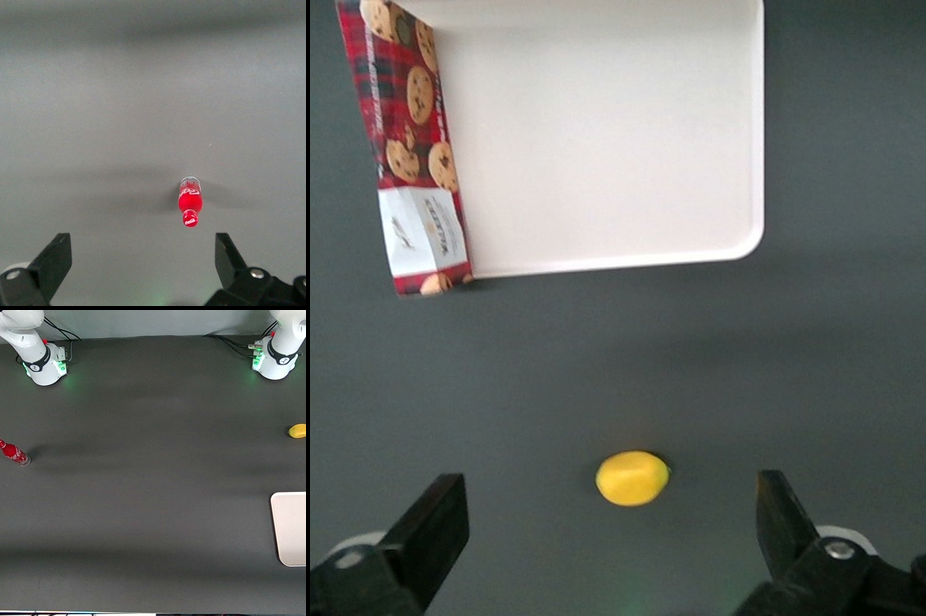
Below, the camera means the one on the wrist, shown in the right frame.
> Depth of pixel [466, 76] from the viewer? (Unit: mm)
489 millimeters
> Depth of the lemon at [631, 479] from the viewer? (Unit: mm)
567 millimeters
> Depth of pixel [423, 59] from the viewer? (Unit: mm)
455 millimeters
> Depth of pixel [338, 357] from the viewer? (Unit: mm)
574 millimeters
